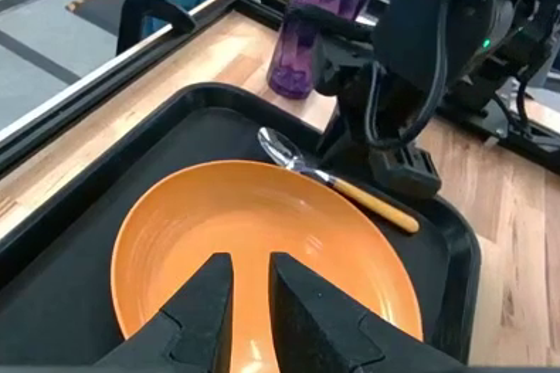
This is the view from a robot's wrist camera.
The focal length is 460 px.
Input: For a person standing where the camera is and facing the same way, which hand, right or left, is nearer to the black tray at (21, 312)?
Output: Left.
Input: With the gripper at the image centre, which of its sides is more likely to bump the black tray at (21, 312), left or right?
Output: Left.
